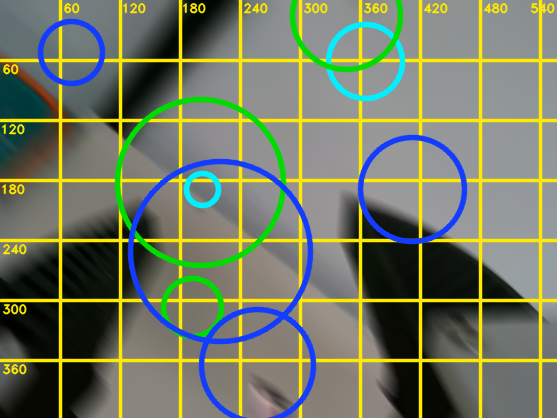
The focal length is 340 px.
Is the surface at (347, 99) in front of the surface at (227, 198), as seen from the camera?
yes
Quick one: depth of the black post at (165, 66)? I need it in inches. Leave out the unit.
18.1
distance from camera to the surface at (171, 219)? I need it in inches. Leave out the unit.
19.3
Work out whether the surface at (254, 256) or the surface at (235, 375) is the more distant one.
surface at (254, 256)
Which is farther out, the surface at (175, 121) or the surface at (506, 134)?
surface at (175, 121)
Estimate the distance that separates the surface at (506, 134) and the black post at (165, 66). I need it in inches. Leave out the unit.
18.6
